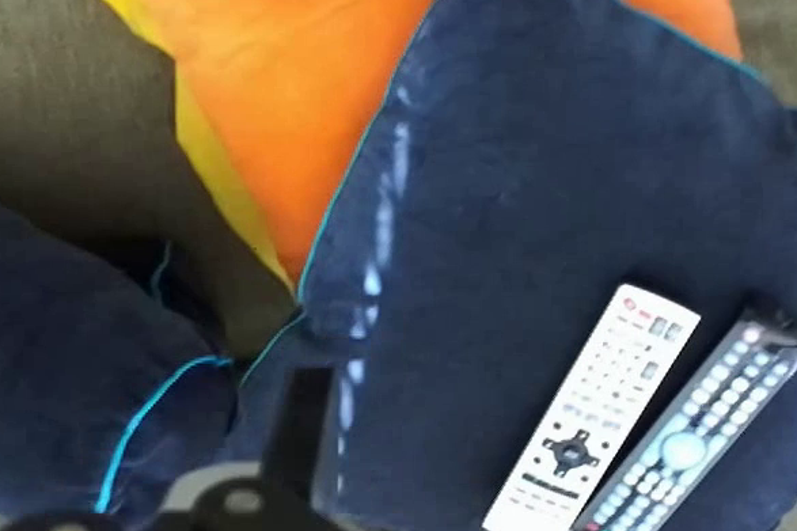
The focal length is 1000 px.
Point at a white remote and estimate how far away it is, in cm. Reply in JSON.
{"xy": [646, 326], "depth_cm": 57.5}
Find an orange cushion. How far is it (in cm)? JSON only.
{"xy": [284, 7], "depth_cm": 63.9}
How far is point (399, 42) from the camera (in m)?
0.634
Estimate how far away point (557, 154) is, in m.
0.569
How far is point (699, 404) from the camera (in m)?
0.599
